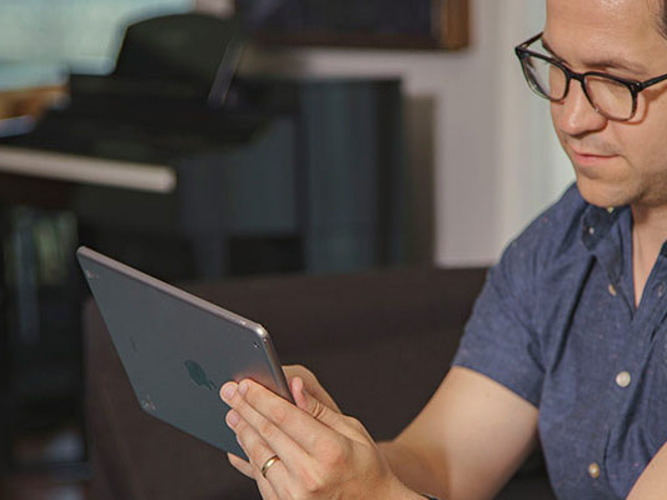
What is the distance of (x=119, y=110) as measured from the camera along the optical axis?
139 inches

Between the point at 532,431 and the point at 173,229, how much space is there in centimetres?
165

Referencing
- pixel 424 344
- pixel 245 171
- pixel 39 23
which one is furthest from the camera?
pixel 39 23

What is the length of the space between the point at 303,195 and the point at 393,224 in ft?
0.88

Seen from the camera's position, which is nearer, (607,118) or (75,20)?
(607,118)

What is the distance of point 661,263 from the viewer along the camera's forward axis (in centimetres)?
135

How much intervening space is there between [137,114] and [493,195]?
2.99 feet

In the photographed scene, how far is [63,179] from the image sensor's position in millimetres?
3297

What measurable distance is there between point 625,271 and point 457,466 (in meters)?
0.28

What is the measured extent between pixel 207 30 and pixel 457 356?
205cm

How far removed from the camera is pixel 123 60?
3643mm

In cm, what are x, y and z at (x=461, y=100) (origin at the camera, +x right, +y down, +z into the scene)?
(31, -37, 340)

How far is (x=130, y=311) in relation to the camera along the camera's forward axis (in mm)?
1275

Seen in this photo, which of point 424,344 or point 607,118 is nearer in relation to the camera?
point 607,118

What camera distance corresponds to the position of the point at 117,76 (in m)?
3.61

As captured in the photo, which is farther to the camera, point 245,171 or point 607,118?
point 245,171

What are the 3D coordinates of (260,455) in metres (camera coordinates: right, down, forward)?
(-0.06, 0.17, 1.17)

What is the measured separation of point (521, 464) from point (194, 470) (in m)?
0.42

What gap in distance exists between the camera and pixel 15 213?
4.82 metres

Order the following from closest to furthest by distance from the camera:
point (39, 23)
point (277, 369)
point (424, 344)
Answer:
1. point (277, 369)
2. point (424, 344)
3. point (39, 23)

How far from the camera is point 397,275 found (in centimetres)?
221

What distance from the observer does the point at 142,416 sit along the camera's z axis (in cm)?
188

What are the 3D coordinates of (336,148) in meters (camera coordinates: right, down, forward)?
(0.01, -0.24, 3.28)
